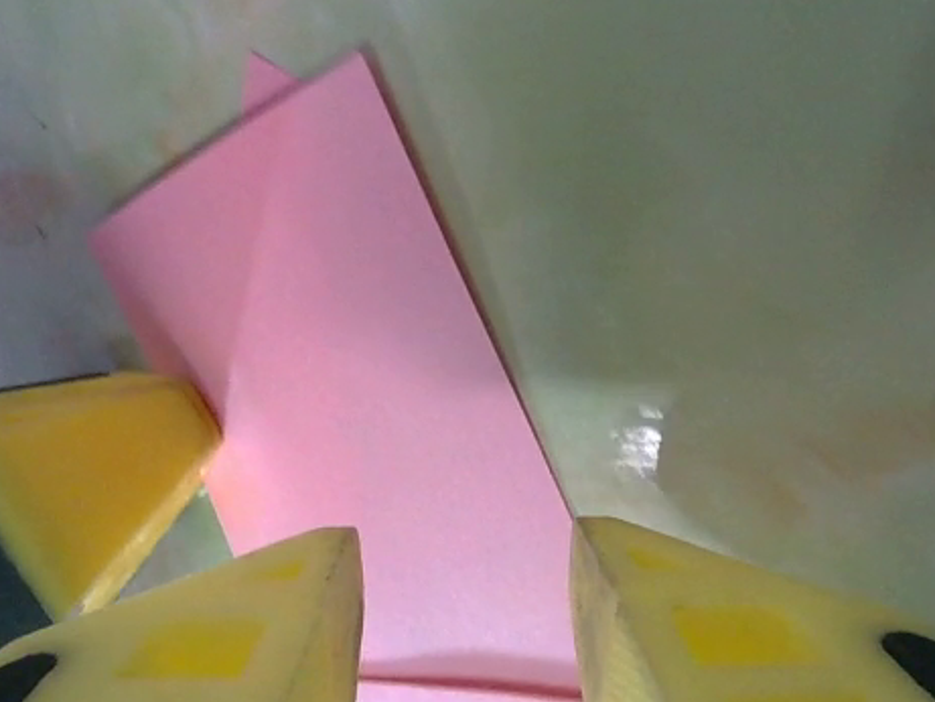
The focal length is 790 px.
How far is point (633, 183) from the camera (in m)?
0.086
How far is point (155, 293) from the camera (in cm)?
16.0
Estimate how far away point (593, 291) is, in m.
0.094
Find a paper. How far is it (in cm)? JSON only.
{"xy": [284, 272], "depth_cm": 13.1}
